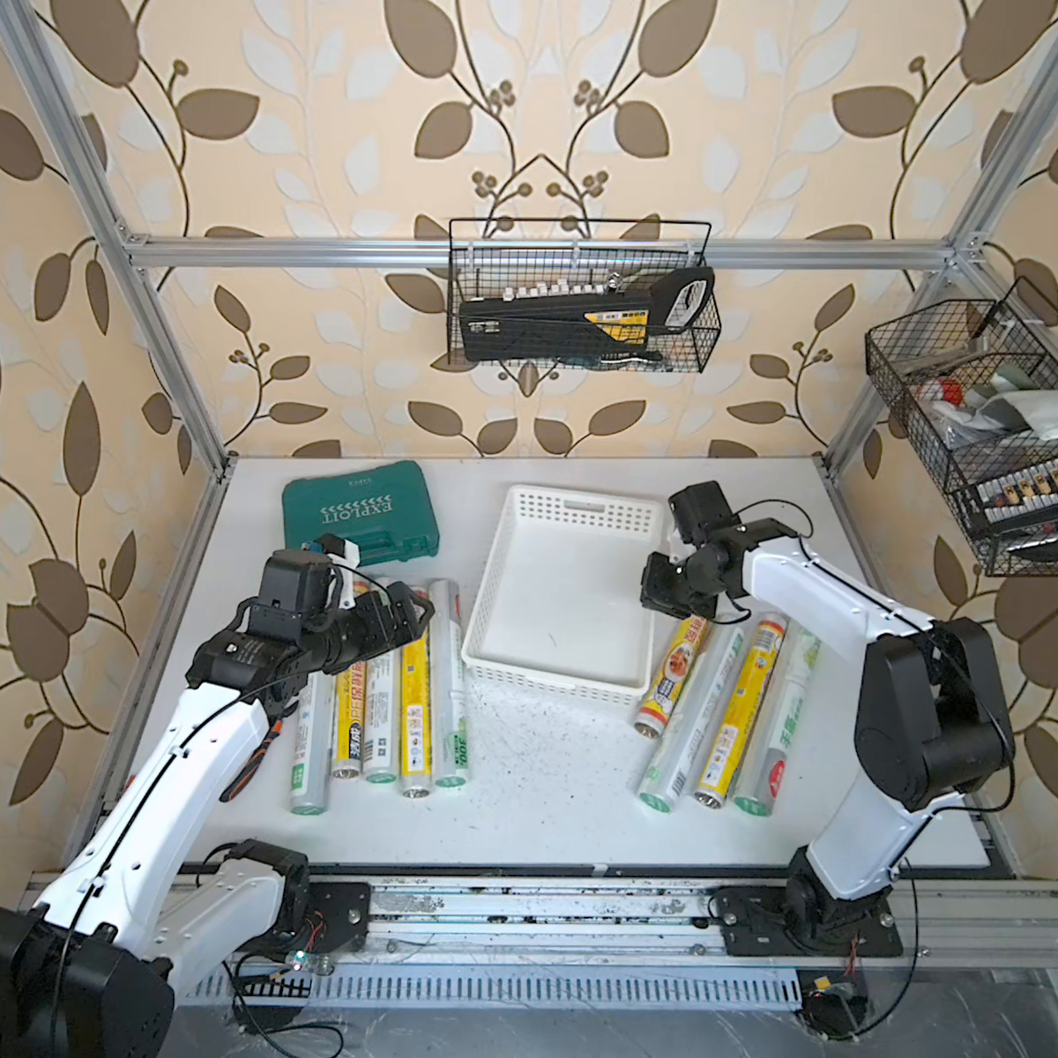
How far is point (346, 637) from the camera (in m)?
0.67
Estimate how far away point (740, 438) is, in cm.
123.4
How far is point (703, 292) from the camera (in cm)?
85.9
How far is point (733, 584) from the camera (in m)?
0.68
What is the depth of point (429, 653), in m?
0.95
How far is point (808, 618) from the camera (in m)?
0.59
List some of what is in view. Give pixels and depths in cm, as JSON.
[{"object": "black yellow tool in basket", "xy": [623, 316], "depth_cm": 82.1}, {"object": "green white roll", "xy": [777, 719], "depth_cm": 86.9}, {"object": "aluminium base rail", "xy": [406, 920], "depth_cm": 76.7}, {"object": "white folded paper", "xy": [1050, 414], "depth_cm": 64.6}]
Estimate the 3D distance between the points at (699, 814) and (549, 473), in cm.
65.1
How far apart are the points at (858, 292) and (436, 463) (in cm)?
74.6
